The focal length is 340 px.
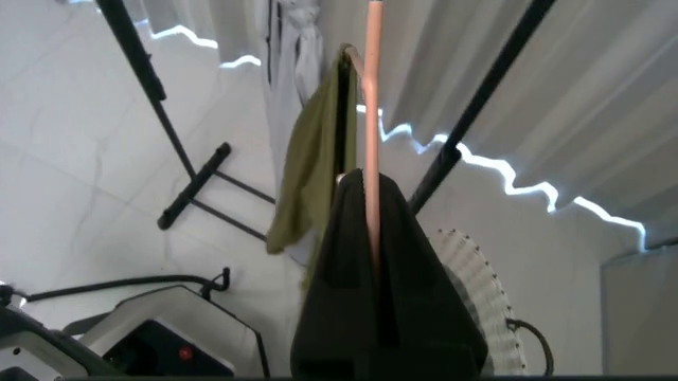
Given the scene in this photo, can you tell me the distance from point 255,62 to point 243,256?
95.3cm

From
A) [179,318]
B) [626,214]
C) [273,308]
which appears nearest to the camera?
[179,318]

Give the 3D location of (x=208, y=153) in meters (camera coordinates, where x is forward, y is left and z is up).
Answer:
(1.406, 0.533, 0.145)

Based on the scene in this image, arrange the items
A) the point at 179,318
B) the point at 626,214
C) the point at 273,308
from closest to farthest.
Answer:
the point at 179,318
the point at 273,308
the point at 626,214

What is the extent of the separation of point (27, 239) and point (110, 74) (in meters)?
0.796

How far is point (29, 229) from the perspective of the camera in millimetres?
1148

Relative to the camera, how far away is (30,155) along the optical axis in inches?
50.35

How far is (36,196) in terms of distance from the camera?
1.205 meters

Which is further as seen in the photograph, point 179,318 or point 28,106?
point 28,106

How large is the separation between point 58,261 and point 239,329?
2.353ft

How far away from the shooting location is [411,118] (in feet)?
4.952

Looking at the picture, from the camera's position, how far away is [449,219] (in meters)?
1.418

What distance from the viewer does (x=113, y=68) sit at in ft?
5.084

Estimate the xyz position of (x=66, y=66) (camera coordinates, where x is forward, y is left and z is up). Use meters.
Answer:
(1.521, 1.224, 0.554)

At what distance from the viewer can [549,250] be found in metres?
1.391

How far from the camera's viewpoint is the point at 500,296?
0.813 meters

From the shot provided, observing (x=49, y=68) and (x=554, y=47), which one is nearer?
(x=554, y=47)

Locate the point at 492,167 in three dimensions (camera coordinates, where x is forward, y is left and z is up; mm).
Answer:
(1549, -697, 98)

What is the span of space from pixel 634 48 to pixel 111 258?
1.712 meters

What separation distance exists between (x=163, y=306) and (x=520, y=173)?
1436mm

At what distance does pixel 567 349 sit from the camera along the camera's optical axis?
3.977 feet

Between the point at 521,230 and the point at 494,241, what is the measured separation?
0.142 metres

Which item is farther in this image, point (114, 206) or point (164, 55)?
point (164, 55)
